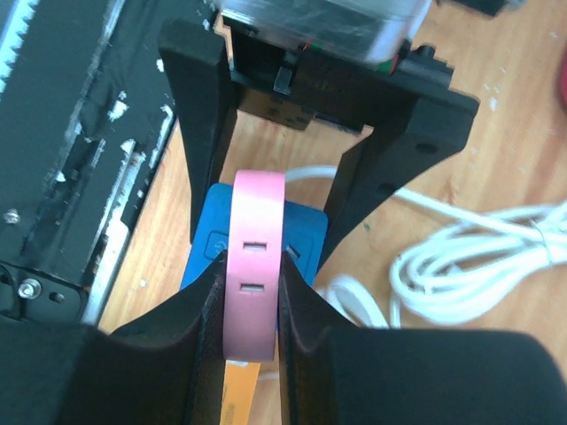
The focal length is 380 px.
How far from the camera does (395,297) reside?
27.3cm

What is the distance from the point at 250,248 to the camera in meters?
0.116

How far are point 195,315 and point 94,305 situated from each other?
0.719 feet

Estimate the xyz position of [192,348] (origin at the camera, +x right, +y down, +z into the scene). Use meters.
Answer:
(-0.018, 0.026, 0.073)

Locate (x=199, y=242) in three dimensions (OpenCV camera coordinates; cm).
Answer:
(-3.9, 1.4, 17.4)

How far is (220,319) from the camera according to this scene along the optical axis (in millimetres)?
107

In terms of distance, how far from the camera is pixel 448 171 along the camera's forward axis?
11.22 inches

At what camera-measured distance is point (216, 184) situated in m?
0.177

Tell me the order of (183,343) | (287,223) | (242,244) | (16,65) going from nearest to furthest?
1. (183,343)
2. (242,244)
3. (287,223)
4. (16,65)

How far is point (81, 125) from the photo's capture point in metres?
0.262

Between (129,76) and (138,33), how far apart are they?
0.031 meters

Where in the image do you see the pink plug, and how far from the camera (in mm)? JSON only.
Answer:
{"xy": [255, 212], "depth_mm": 117}

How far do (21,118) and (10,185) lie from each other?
4.8cm

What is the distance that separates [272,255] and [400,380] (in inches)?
3.36

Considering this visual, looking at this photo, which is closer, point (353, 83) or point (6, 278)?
point (353, 83)

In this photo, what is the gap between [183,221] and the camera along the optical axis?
270mm

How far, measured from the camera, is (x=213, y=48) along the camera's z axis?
11.7 cm

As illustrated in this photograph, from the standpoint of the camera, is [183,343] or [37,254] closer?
[183,343]
